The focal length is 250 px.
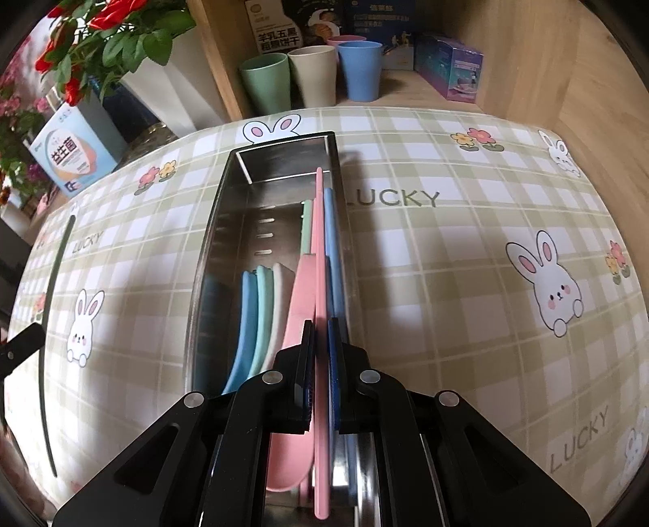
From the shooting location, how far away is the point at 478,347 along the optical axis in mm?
134

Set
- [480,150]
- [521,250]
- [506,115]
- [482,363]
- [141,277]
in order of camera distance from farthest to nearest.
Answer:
[506,115] → [480,150] → [141,277] → [521,250] → [482,363]

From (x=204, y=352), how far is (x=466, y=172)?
0.274 meters

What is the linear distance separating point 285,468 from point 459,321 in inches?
5.43

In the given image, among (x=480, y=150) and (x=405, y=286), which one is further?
(x=480, y=150)

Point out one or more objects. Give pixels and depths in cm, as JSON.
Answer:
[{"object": "pink chopstick", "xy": [320, 243], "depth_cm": 16.7}, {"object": "pink spoon", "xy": [298, 308], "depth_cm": 14.2}]

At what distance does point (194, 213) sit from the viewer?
0.227 metres

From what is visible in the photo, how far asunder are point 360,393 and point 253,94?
0.378 meters

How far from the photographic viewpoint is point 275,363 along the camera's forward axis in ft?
0.281

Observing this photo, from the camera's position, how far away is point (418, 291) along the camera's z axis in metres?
0.159

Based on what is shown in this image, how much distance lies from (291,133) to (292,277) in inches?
7.79

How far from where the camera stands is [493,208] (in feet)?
0.609

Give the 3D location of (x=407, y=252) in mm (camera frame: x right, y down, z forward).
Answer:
(64, -12, 174)

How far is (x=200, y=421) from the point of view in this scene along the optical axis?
0.182 feet

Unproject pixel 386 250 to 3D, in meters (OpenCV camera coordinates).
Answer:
(0.048, -0.013, 0.177)

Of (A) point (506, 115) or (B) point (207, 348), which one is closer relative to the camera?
(B) point (207, 348)

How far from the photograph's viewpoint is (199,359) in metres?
0.121

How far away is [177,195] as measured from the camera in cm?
24.8
